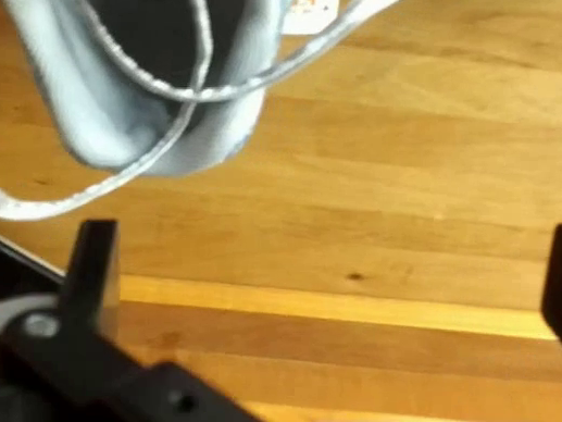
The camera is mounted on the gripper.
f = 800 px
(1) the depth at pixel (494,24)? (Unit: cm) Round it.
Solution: 36
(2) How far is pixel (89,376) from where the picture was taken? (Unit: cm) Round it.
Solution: 10
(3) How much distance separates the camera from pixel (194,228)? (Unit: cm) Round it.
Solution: 43
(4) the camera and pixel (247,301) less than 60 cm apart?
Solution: yep
